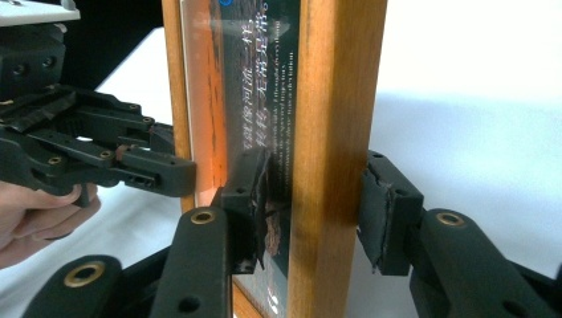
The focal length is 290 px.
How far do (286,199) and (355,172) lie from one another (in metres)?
0.023

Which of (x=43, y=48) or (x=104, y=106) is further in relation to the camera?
(x=104, y=106)

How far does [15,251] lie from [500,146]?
1.062ft

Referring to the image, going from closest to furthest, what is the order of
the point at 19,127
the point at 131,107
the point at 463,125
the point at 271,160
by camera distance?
the point at 271,160 < the point at 19,127 < the point at 463,125 < the point at 131,107

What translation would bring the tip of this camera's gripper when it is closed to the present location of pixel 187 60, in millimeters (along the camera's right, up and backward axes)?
(-55, 55, -30)

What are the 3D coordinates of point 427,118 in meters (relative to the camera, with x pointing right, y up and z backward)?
(0.101, 0.028, -0.198)

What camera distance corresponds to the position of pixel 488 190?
15.8cm

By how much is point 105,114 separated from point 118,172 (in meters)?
0.062

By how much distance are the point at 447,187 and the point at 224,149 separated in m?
0.130

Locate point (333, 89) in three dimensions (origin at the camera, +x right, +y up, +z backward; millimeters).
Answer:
(13, 17, -72)

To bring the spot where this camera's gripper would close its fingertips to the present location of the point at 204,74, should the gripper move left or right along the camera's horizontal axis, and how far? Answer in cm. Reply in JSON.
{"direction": "left", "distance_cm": 4.4}

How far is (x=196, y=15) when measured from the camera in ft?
0.424

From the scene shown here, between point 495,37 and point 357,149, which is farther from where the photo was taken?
point 495,37

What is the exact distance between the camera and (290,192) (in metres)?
0.091

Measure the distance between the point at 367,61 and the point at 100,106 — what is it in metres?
0.198

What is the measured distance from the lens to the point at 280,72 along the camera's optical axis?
89 millimetres

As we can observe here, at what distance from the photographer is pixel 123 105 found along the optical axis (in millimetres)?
209

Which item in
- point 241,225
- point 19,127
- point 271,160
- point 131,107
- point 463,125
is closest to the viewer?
point 241,225

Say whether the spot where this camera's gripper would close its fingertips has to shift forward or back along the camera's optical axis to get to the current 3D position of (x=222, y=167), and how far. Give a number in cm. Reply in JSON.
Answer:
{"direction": "forward", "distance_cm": 3.5}

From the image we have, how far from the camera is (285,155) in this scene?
0.091 m

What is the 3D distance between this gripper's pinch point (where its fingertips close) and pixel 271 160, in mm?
20

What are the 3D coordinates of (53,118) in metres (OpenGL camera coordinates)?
(-0.142, 0.025, -0.178)

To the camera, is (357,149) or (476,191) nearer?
(357,149)

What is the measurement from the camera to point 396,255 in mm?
76

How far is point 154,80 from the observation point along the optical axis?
466mm

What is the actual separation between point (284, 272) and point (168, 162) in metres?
0.093

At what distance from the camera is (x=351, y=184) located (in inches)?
3.40
